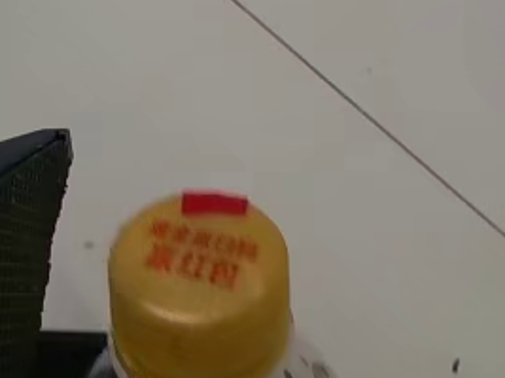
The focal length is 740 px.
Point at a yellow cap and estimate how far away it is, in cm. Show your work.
Position in the image: (201, 288)
Edge pixels: (110, 304), (287, 296)
Span in the image = sqrt((287 - 110)^2 + (304 - 296)^2) = 177 px
Real span: about 2.6 cm
Depth = focal length * real span / span in the image = 740 * 2.6 / 177 = 10.9 cm
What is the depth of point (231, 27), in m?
0.47
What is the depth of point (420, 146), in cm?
38.2
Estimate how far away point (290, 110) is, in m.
0.41
